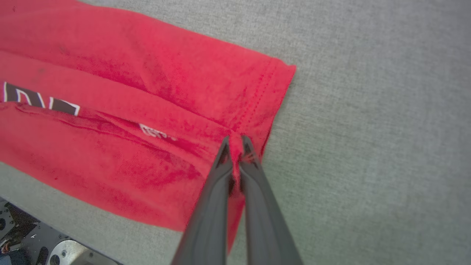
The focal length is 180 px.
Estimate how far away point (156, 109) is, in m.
0.12
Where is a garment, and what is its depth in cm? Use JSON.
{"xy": [130, 92], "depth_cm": 11.9}
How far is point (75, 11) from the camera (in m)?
0.13
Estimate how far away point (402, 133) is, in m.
0.11
